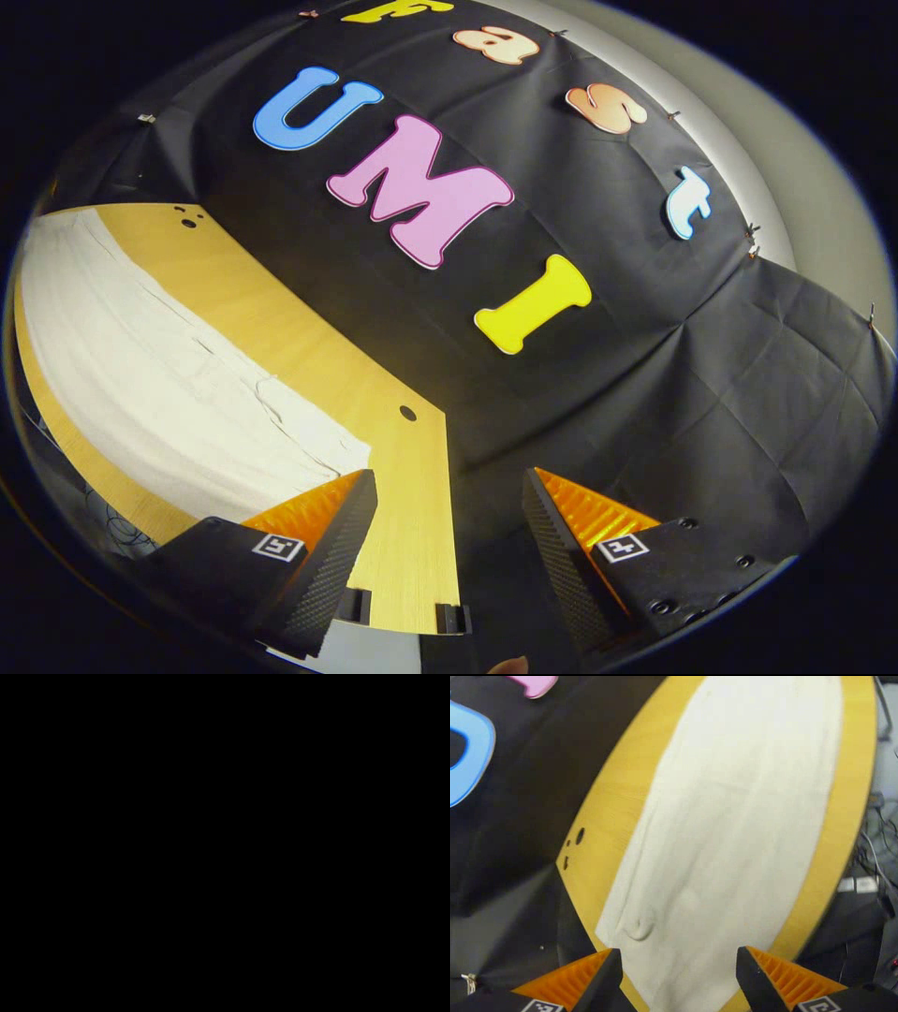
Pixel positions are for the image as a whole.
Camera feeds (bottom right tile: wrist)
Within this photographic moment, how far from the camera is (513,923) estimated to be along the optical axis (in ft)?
2.051

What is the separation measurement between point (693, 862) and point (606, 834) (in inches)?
12.76

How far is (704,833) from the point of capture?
13.66 inches

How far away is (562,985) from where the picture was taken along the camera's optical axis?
0.089 metres

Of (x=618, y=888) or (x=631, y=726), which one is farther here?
(x=631, y=726)

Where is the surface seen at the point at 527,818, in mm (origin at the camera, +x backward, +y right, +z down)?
(-651, -449, -89)

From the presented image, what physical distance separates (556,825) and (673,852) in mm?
533

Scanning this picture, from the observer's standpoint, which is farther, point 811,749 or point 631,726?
point 631,726

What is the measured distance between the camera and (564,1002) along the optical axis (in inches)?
2.93

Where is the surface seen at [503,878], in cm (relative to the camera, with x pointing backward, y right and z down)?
(-64.2, -55.0, 12.8)

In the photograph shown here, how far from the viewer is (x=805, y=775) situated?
9.77 inches

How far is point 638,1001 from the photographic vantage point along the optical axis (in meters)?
0.315

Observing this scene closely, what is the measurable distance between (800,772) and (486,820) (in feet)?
2.494

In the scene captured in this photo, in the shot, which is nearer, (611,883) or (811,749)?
(811,749)

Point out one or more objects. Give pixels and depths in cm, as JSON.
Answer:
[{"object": "bench", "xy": [844, 777], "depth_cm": 20.6}, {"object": "white trousers", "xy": [737, 814], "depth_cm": 31.3}, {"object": "worktop", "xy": [614, 792], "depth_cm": 64.0}]

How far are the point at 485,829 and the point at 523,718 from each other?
39.2 centimetres

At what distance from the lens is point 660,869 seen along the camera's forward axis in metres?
0.389

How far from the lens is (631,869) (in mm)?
458
